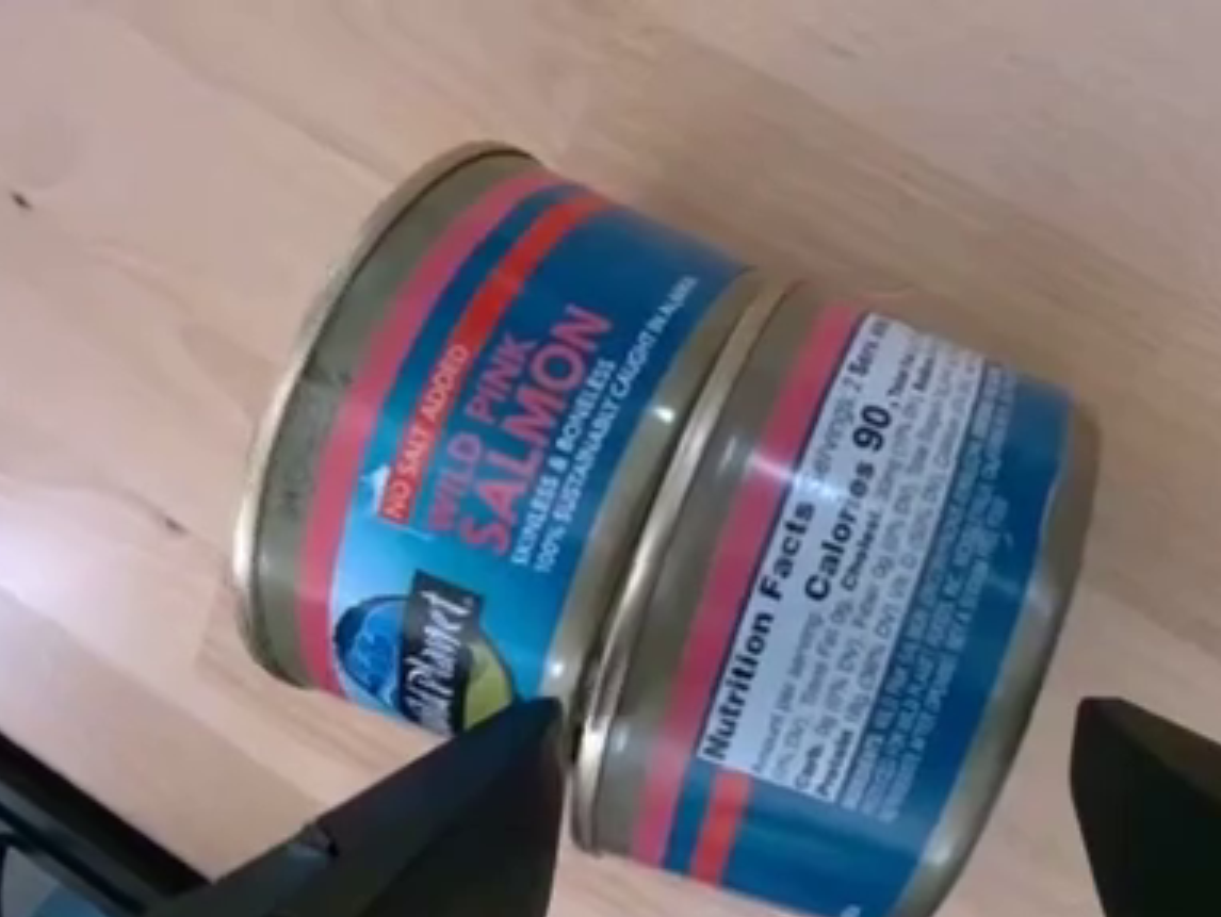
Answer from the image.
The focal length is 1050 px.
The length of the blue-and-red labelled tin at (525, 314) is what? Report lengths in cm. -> 7.2 cm
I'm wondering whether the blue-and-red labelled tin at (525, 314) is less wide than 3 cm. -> no
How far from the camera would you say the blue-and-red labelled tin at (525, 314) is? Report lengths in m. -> 0.120 m
